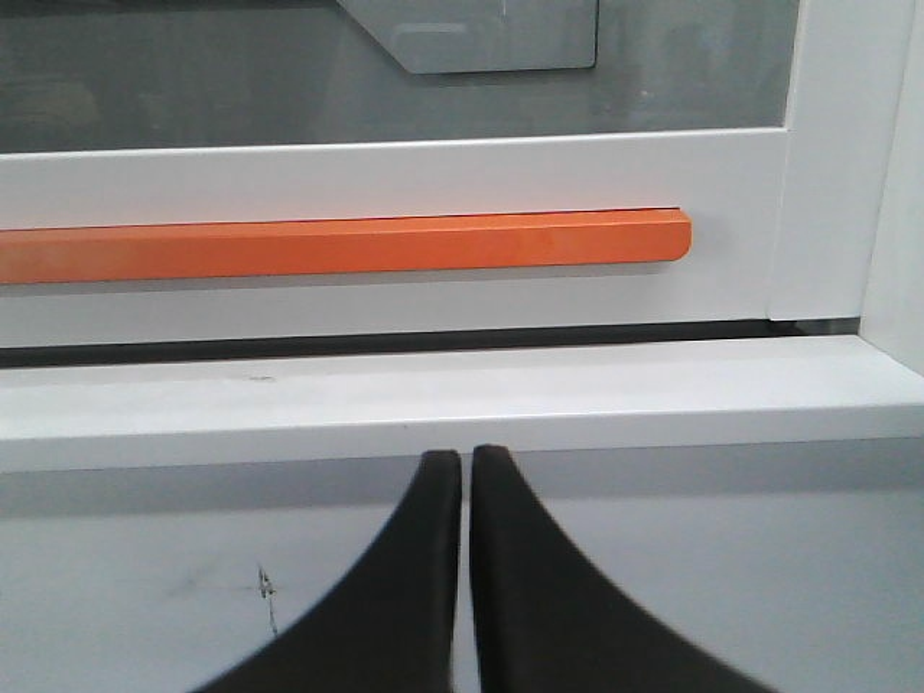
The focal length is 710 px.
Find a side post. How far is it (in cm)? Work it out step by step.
Location: (852, 159)
Endpoints: (788, 154), (888, 164)
Span in pixels = √((888 - 788)² + (164 - 154)²) = 100 px
True span ≈ 5.2 cm
Distance = focal length · true span / span in pixels = 710 · 5.2 / 100 = 36.9 cm
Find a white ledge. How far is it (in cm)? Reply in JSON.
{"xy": [435, 397], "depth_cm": 36.2}
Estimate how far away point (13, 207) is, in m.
0.37
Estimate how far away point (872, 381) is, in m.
0.37
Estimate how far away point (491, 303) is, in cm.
39.5
